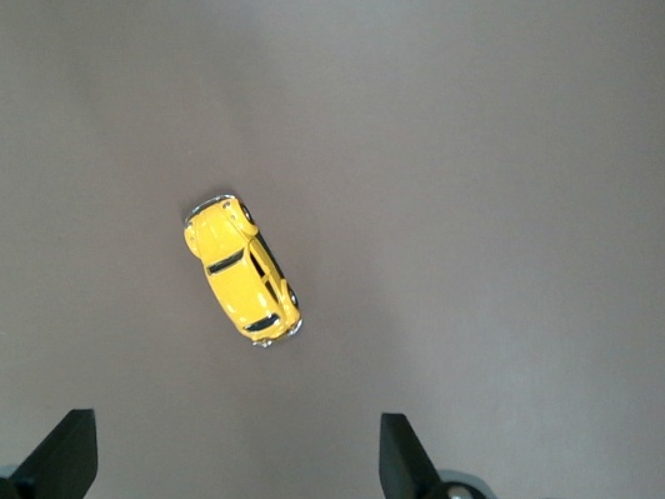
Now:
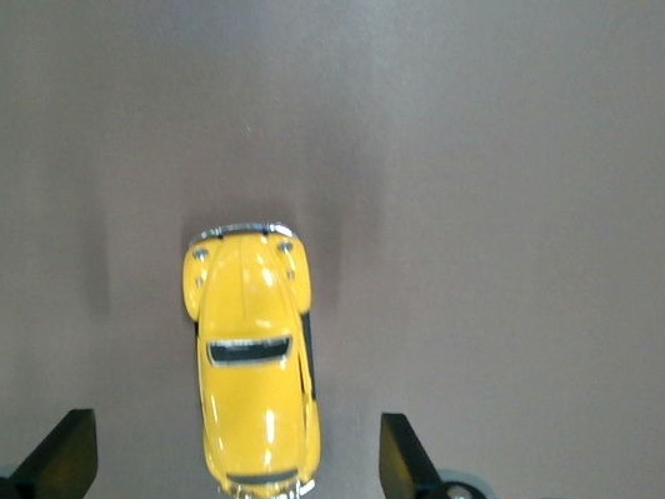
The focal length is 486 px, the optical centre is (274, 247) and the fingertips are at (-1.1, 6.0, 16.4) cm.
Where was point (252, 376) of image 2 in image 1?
[232, 273]
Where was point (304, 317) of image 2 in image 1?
[256, 236]
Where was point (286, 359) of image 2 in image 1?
[244, 259]
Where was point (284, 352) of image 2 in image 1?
[242, 256]
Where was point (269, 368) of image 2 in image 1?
[237, 266]
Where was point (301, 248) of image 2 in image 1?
[236, 201]
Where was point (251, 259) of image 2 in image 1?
[211, 217]
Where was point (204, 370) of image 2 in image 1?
[211, 280]
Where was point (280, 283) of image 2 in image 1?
[229, 224]
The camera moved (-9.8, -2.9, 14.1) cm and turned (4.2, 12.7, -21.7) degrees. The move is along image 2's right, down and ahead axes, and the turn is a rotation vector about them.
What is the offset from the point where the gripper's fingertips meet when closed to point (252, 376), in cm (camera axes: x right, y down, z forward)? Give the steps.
In image 1: (232, 273)
Lens distortion: small
With the camera's turn undone = (232, 273) rotated by (-4.2, -12.7, 21.7) degrees = (107, 271)
Shift in x = 107 - 252 = -145 px
Pixels from centre = 107 - 274 = -167 px
Depth = (focal length * move right - pixels from centre * move ahead) / shift = (486 * (-9.8) - (-167) * 14.1) / (-145) = (-4762.8 - (-2354.7)) / (-145) = -2408.1 / (-145) = 16.6 cm
Right of the camera = (x - centre x) * depth / focal length = (252 - 274) * 16.6 / 486 = -0.8 cm
Down from the camera = (y - centre y) * depth / focal length = (376 - 247) * 16.6 / 486 = 4.4 cm
From the fingertips = (right, down, depth) - fingertips = (-0.8, 4.4, 16.6) - (-1.1, 6.0, 16.4) = (0.3, -1.6, 0.2) cm
Is that point where the fingertips would close? maybe
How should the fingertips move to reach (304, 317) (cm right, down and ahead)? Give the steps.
In image 1: (256, 236)
Lens distortion: small
With the camera's turn undone = (256, 236) rotated by (-4.2, -12.7, 21.7) degrees = (147, 244)
Shift in x = 147 - 304 = -157 px
Pixels from centre = 147 - 274 = -127 px
Depth = (focal length * move right - pixels from centre * move ahead) / shift = (486 * (-9.8) - (-127) * 14.1) / (-157) = (-4762.8 - (-1790.7)) / (-157) = -2972.1 / (-157) = 18.9 cm
Right of the camera = (x - centre x) * depth / focal length = (304 - 274) * 18.9 / 486 = 1.2 cm
Down from the camera = (y - centre y) * depth / focal length = (317 - 247) * 18.9 / 486 = 2.7 cm
From the fingertips = (right, down, depth) - fingertips = (1.2, 2.7, 18.9) - (-1.1, 6.0, 16.4) = (2.3, -3.3, 2.5) cm
Is that point where the fingertips would close? no
